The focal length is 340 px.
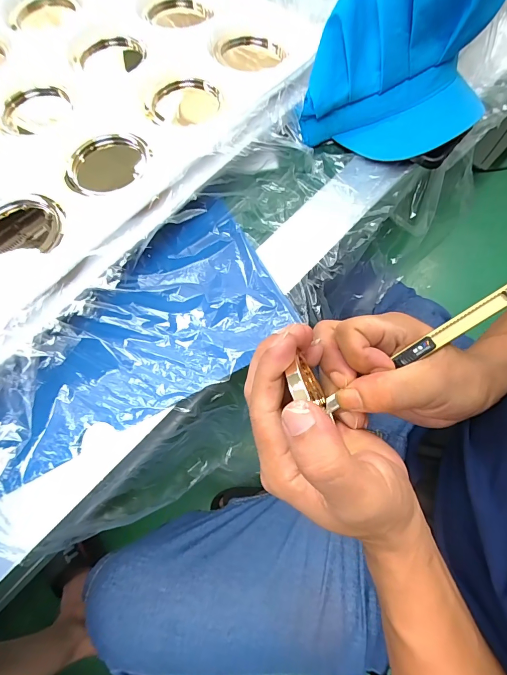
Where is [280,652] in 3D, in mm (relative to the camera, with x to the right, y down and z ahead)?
(24, 284, 308)

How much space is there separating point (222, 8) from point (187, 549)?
561 millimetres

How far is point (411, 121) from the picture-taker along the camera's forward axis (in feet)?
1.01

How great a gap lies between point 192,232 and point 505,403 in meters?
0.27

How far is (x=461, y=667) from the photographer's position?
0.18 metres

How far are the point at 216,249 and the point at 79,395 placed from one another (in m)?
0.16

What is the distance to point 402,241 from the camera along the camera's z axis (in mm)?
368

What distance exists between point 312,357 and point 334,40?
10.57 inches

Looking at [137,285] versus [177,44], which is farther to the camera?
[177,44]

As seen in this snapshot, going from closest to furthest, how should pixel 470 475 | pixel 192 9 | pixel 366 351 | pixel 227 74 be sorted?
pixel 366 351, pixel 470 475, pixel 227 74, pixel 192 9

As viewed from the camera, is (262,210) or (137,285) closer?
(137,285)

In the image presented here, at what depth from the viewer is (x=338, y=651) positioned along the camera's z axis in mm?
302

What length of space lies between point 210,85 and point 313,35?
0.11 m

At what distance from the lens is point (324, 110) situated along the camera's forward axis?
12.26 inches

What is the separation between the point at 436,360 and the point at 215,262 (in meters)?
0.19

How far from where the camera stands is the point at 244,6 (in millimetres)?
355

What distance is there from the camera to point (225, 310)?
0.27 meters

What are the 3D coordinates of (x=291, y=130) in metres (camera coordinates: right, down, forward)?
(0.034, -0.185, 0.306)

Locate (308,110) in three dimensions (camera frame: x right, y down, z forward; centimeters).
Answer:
(5.1, -20.8, 31.3)

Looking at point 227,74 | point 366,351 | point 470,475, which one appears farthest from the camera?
point 227,74

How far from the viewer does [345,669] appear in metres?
0.31

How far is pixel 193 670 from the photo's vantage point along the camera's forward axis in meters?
0.31

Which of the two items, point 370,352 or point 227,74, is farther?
point 227,74
